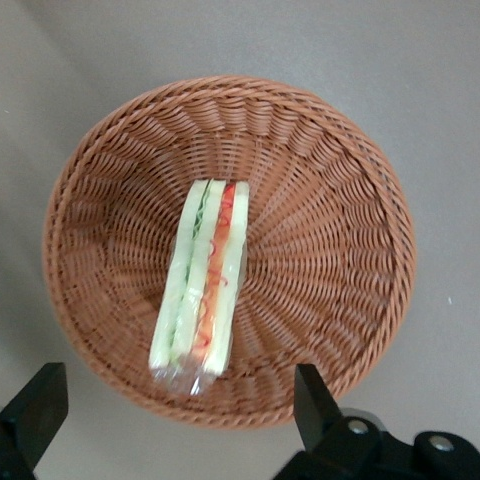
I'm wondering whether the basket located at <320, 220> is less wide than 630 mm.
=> yes
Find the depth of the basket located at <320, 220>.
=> 329 mm
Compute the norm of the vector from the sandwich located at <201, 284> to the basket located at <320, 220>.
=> 126 mm
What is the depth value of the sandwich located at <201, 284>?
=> 268 mm
